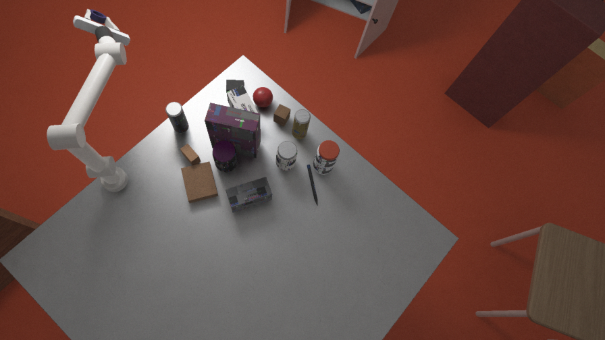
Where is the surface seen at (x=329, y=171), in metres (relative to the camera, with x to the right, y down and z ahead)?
(0.094, 0.006, 1.423)

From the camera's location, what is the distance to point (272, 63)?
249.3 centimetres

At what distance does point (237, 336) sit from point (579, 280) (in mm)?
1453

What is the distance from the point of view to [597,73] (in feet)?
7.404

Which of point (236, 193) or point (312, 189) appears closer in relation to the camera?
point (236, 193)

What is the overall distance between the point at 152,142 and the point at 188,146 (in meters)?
0.143

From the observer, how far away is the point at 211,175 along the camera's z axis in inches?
53.85

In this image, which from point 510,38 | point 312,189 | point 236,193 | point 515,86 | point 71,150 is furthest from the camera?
point 515,86

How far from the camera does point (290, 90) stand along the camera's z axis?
8.019 feet

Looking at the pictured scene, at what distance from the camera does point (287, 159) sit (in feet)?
4.358

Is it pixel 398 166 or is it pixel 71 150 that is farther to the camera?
pixel 398 166

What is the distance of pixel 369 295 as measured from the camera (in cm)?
131.7

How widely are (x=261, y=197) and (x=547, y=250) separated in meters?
1.297

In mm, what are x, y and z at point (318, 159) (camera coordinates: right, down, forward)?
(51, -34, 1339)

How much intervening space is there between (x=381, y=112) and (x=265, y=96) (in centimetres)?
117.7

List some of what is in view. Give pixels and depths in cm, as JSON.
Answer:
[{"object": "block", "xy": [233, 84], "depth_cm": 149.3}, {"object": "can", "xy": [300, 123], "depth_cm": 135.1}, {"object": "jar", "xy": [326, 157], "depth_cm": 129.9}]

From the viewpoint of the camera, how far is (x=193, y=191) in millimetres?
1345

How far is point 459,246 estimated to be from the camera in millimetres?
2228
